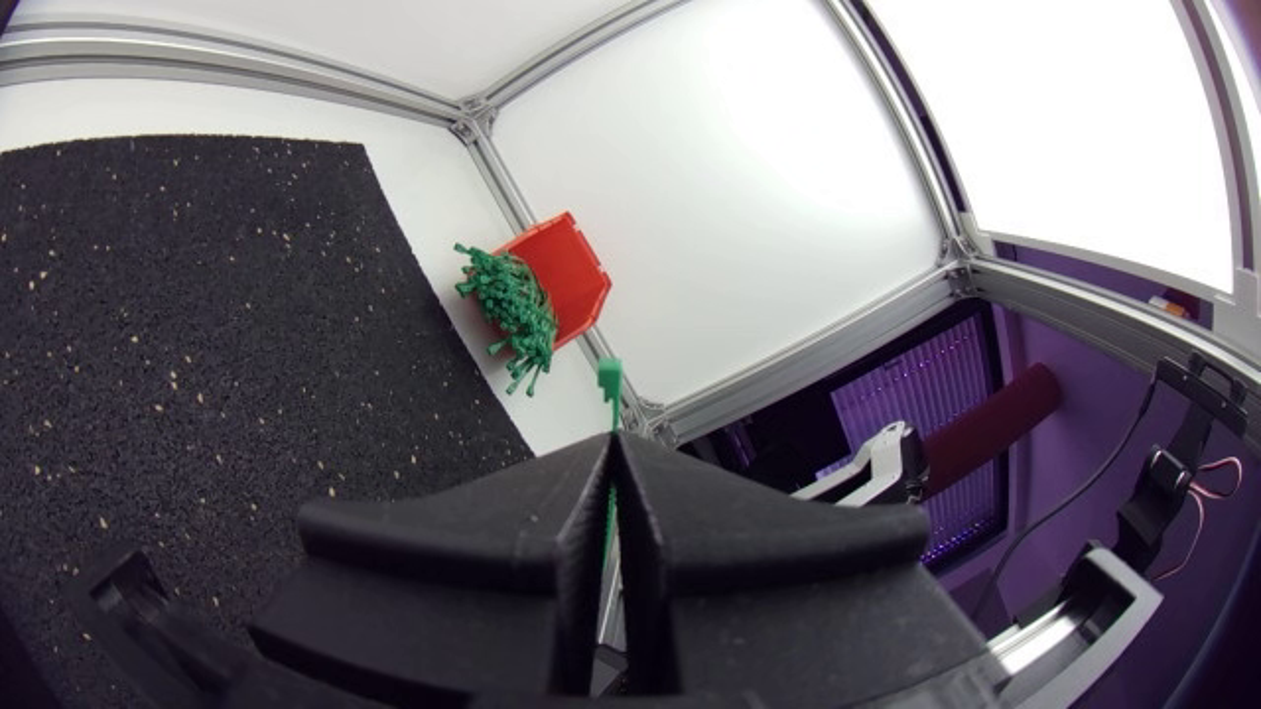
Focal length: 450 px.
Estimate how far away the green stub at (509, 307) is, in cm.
48.4
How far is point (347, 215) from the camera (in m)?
0.380
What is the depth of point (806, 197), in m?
0.744
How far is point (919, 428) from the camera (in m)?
2.459
